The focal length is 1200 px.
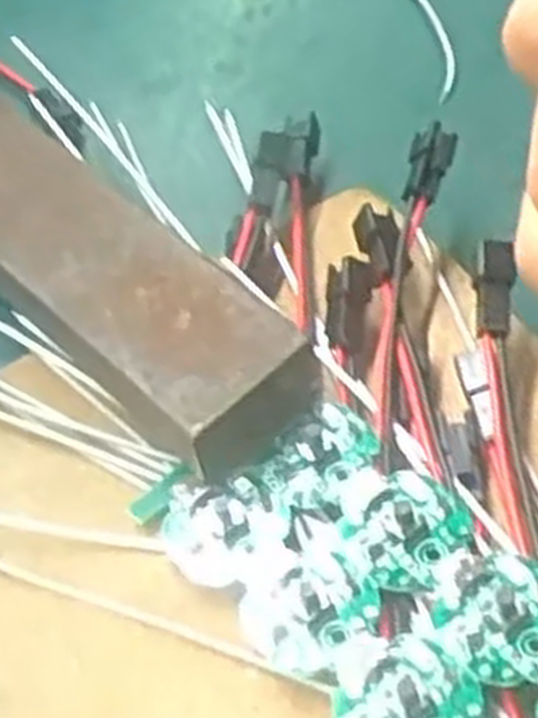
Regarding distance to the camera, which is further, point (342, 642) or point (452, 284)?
point (452, 284)

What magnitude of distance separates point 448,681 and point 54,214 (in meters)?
0.117

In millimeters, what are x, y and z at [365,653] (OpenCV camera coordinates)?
(15, 48, 197)

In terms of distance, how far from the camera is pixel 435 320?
0.250 meters

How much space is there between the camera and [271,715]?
0.658 ft

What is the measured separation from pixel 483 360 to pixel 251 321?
4.5cm

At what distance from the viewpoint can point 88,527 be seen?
0.220m

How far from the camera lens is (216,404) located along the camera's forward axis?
210mm

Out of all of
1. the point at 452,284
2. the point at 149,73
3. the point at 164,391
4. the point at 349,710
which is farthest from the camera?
the point at 149,73

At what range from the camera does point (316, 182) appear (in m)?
0.276

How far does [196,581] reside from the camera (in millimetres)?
212

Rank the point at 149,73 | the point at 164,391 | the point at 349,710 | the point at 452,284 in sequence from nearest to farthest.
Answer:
1. the point at 349,710
2. the point at 164,391
3. the point at 452,284
4. the point at 149,73

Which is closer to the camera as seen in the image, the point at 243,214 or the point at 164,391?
the point at 164,391

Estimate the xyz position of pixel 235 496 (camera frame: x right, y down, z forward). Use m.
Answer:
(-0.006, 0.025, 0.217)

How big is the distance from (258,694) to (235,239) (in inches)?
3.90

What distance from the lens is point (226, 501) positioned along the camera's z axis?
216 mm

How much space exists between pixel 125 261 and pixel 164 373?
2.9 cm

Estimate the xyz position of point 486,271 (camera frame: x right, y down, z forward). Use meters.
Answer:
(0.042, -0.017, 0.232)

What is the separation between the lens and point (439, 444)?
0.737 ft

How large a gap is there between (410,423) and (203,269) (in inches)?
1.92

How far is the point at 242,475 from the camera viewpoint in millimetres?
220

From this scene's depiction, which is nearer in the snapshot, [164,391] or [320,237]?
[164,391]

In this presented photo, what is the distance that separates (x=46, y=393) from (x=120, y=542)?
0.133 feet
